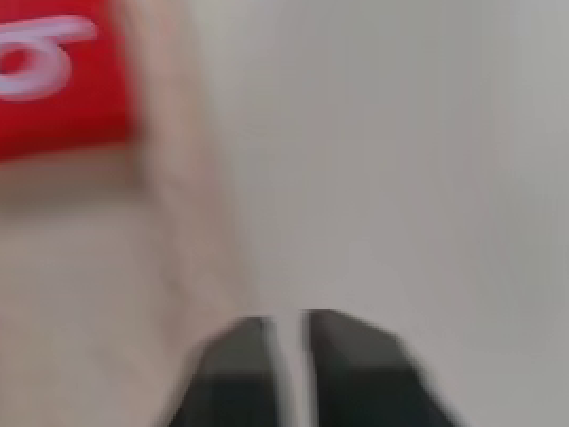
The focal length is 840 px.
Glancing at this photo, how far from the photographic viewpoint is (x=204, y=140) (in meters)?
0.128

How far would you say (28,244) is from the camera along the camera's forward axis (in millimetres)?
116

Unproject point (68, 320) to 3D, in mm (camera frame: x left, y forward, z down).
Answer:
(30, 114, 15)

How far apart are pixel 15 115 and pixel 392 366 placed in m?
0.067

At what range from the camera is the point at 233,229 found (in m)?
0.127

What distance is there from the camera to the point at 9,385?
110mm

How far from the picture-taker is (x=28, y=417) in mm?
109

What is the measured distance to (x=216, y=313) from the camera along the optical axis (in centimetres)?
11.6

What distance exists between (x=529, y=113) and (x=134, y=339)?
0.077 meters

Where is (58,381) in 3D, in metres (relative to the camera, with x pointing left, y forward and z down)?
(0.031, 0.112, 0.023)

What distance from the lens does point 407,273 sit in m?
0.129

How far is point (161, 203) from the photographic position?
0.120 meters

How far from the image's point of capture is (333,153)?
0.135 meters

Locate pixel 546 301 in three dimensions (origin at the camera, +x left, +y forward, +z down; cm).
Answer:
(-4.1, 13.1, 1.4)
